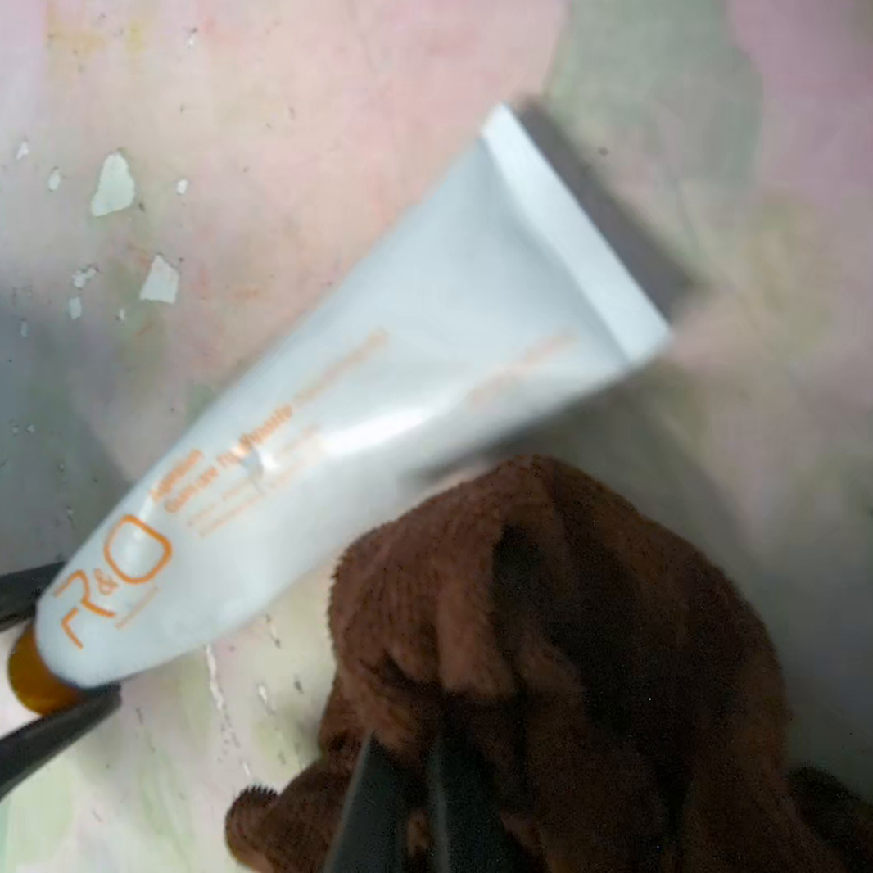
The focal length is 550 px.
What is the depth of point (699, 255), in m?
0.09
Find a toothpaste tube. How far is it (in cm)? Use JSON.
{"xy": [490, 314], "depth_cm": 8.7}
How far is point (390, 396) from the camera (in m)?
0.09
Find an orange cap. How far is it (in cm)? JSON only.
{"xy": [43, 690], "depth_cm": 13.6}
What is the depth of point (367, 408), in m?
0.10
